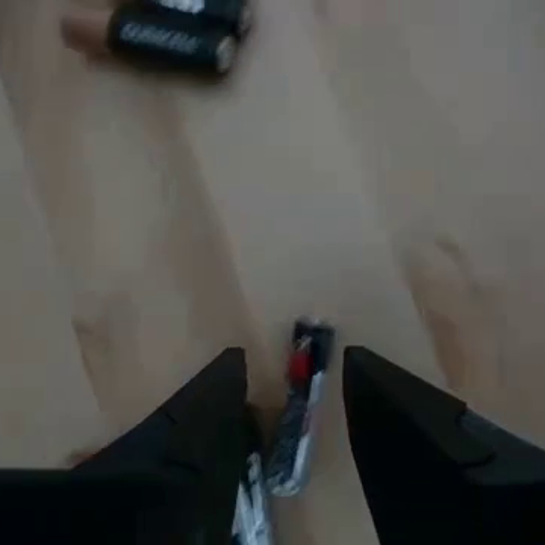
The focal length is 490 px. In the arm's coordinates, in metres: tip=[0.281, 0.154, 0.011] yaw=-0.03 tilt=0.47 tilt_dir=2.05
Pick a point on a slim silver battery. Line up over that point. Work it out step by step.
Slim silver battery: at (289, 439)
Where the gripper would land: (301, 353)
Error right in the image ≈ -0.003 m
Error up in the image ≈ -0.021 m
Image right, in the arm's axes = (cos(yaw), sin(yaw)) = (cos(-0.03), sin(-0.03)) = (1.000, -0.030)
Image up, in the arm's axes = (-sin(yaw), cos(yaw)) = (0.030, 1.000)
Move = error right × image right + error up × image up = -0.003 × (1.000, -0.030) + (-0.021) × (0.030, 1.000) = (-0.004, -0.021) m
Target = tip + move = (0.281, 0.154) + (-0.004, -0.021) = (0.277, 0.133) m
Distance to move = √((-0.004)² + (-0.021)²) = 0.021 m
Already lined up (within 0.02 m)? 0.021 ≥ 0.02, so no
